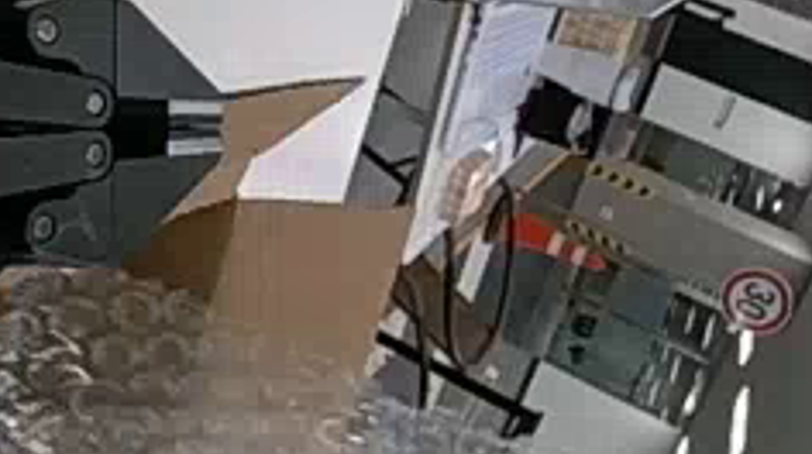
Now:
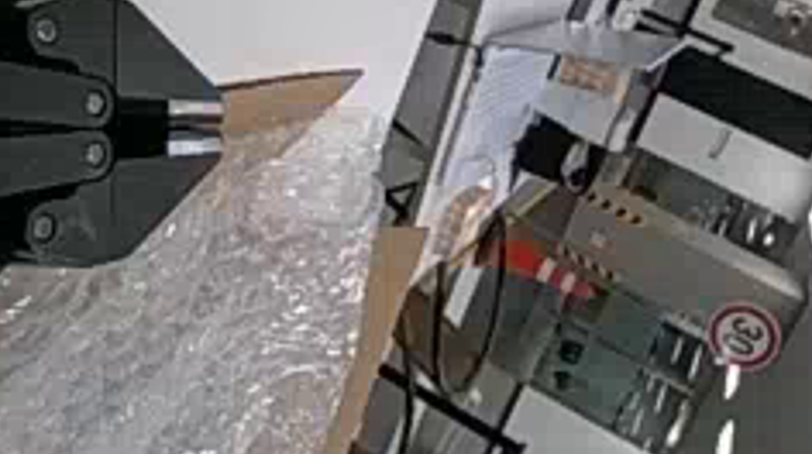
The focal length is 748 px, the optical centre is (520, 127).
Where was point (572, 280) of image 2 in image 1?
[583, 253]
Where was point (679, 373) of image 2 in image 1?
[693, 342]
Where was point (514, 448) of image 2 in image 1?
[532, 418]
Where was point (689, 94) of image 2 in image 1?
[692, 63]
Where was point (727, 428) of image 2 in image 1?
[743, 393]
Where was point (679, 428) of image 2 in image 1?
[695, 396]
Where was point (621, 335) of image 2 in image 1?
[633, 307]
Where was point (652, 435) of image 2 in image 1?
[668, 404]
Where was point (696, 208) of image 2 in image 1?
[704, 177]
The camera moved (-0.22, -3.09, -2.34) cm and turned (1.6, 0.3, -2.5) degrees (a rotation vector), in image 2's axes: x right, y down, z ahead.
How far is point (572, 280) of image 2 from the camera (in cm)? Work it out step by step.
In image 1: (583, 253)
Lens distortion: small
Corrected for the turn = (583, 253) rotated by (-1.6, -0.3, 2.5) degrees = (573, 277)
Shift in y = 277 - 280 = -3 px, too small to triangulate
Depth ≈ 501.7 cm
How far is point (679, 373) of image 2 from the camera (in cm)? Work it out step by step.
In image 1: (693, 342)
Lens distortion: small
Corrected for the turn = (693, 342) rotated by (-1.6, -0.3, 2.5) degrees = (680, 372)
Shift in x = 680 - 679 = 1 px, too small to triangulate
Depth ≈ 1137.2 cm
